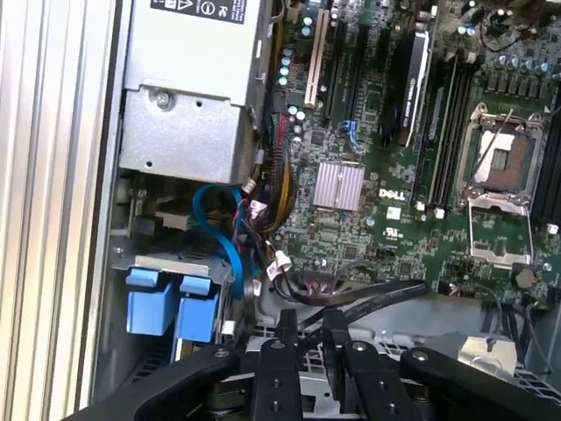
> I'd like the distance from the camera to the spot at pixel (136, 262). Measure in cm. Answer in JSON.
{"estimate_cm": 20.6}
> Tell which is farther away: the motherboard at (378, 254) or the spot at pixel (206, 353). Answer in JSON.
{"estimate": "motherboard at (378, 254)"}
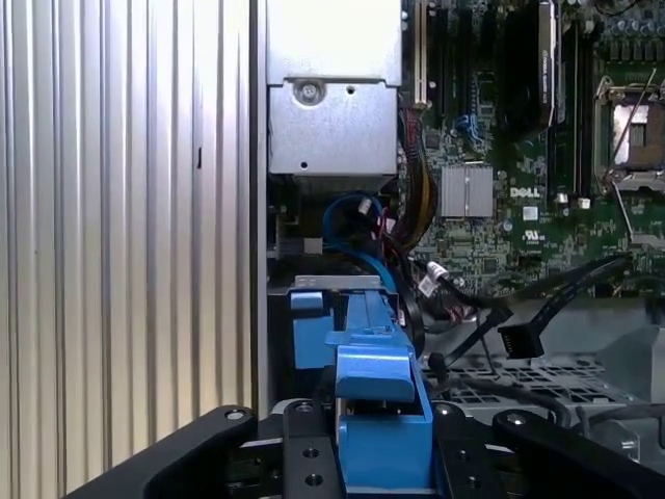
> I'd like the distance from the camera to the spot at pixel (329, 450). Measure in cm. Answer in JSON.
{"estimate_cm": 9.0}
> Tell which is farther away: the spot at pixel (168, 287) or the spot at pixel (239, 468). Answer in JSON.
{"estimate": "spot at pixel (168, 287)"}
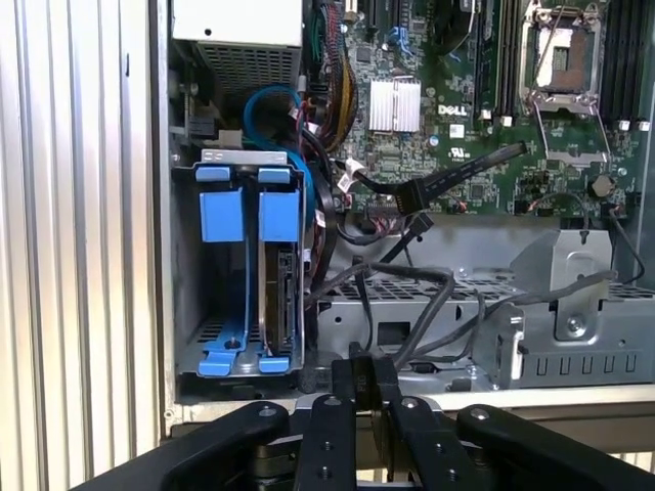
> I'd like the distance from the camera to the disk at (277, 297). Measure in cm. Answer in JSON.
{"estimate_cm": 22.6}
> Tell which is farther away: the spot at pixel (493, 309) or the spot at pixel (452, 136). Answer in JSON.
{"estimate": "spot at pixel (452, 136)"}
